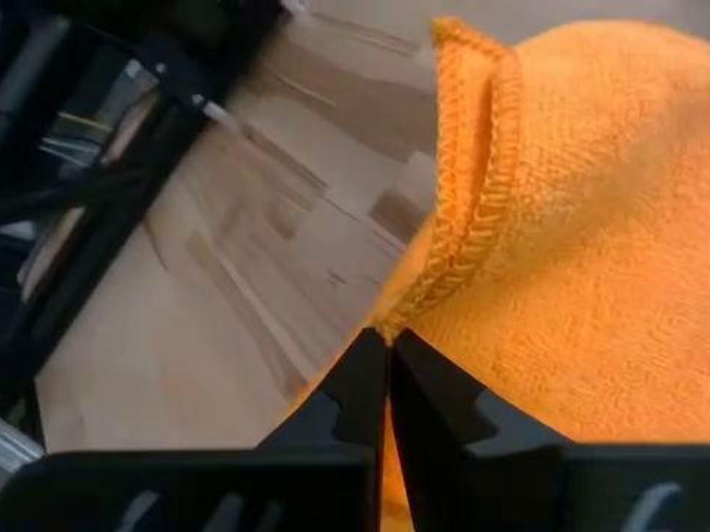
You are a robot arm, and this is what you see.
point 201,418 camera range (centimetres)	28
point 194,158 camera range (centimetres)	40
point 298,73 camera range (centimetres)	35
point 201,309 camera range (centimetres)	32
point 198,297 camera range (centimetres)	33
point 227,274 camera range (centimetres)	32
